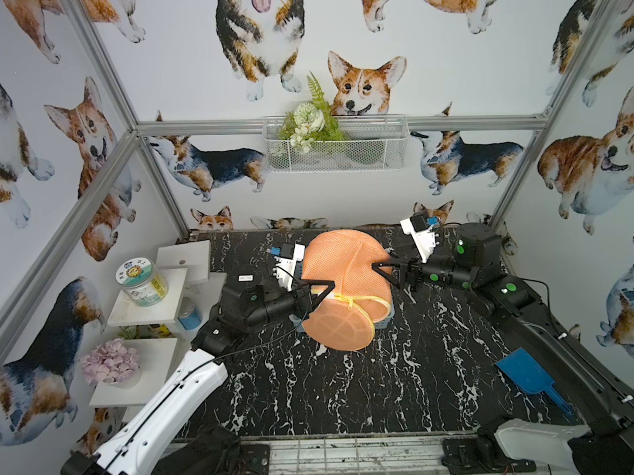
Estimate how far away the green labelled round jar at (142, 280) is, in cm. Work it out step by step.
Edge pixels: (128, 295), (156, 266)
True size: about 8.7 cm
Apparent size = sqrt((156 - 128)^2 + (295 - 266)^2) = 40 px
Focal length: about 330 px
Depth = focal length * true size / apparent size = 330 * 8.7 / 40 = 71.8 cm
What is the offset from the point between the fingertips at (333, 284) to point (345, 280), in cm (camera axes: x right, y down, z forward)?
2.5, -0.8, 0.1
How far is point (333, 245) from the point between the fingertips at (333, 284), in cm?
8.7
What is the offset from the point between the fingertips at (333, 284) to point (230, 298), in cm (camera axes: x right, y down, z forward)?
-16.7, 1.0, -15.8
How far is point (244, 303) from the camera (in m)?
0.534
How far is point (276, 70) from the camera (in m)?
0.844
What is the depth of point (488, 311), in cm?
51.8
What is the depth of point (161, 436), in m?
0.431
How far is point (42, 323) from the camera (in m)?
0.631
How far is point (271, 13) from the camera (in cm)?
75.7
